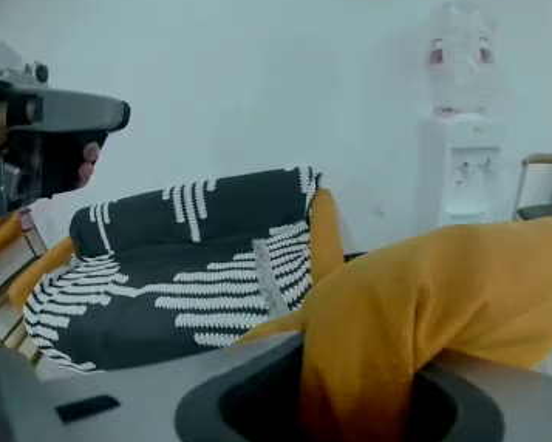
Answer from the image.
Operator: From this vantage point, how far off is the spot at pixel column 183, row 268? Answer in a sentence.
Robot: I'd say 99.3 centimeters.
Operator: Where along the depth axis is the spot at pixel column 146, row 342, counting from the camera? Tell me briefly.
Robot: Roughly 74.1 centimeters from the viewpoint.
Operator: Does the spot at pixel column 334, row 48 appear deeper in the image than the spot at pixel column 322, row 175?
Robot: No
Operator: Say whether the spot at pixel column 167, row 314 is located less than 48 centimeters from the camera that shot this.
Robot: No
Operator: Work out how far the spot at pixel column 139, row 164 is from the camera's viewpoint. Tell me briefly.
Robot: Maybe 121.1 centimeters.
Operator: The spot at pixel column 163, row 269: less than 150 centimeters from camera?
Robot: Yes
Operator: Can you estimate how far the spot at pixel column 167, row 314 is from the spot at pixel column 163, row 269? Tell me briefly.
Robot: Straight line: 28.8 centimeters.
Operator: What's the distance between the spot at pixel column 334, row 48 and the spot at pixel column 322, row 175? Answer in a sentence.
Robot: I'd say 57.6 centimeters.
